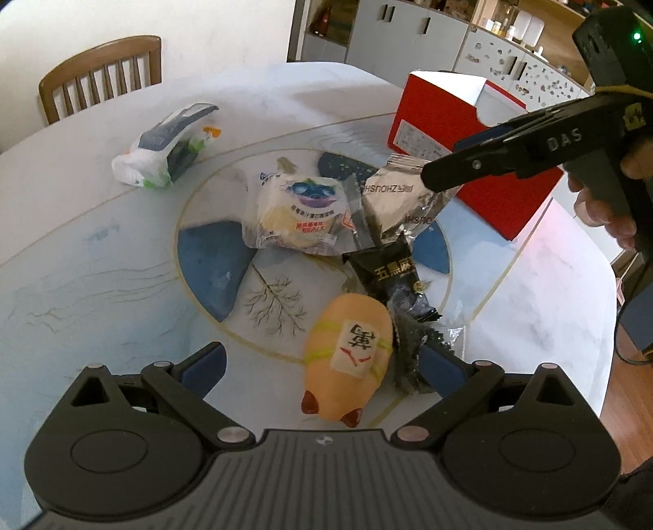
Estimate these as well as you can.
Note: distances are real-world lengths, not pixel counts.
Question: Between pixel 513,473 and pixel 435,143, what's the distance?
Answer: Roughly 34.8cm.

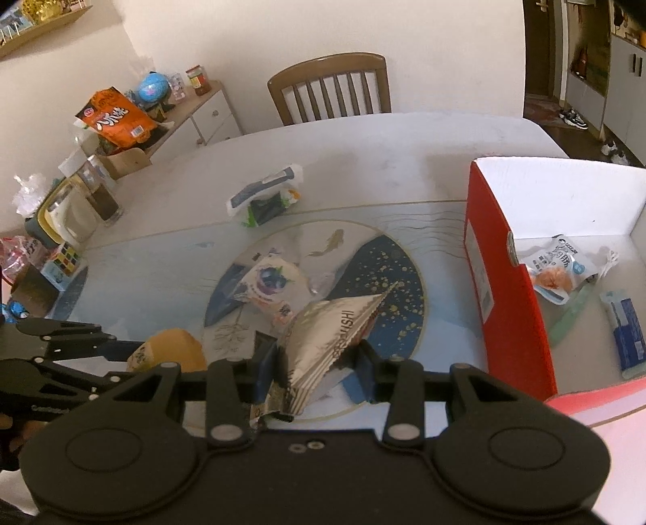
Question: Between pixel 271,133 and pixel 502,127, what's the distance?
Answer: Roughly 46.4cm.

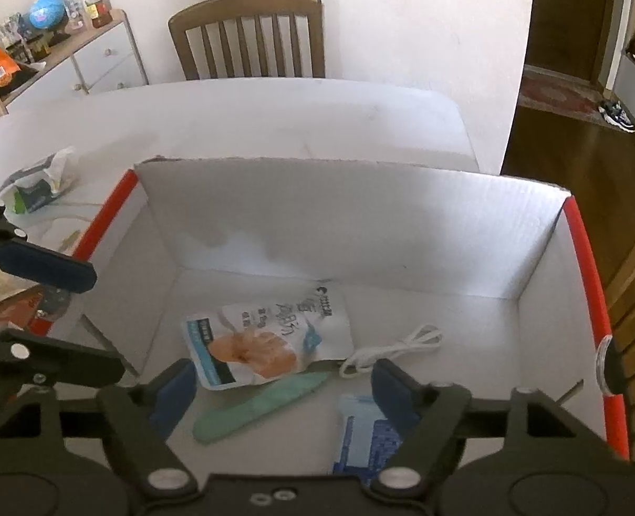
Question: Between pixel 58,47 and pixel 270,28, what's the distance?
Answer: Roughly 70.2cm.

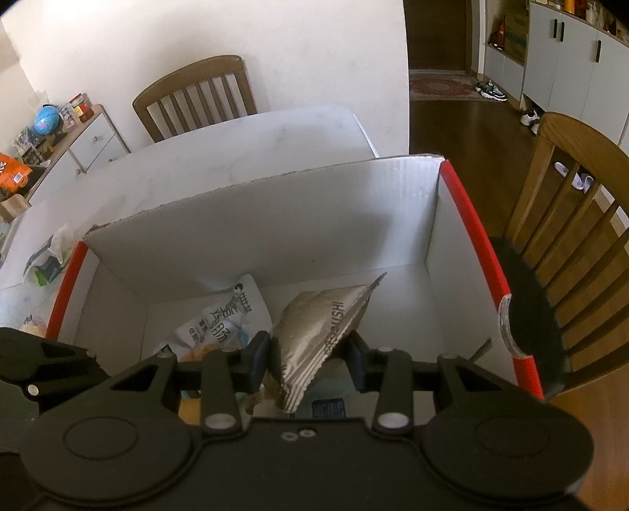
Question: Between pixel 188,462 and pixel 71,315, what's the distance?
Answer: Roughly 18.7cm.

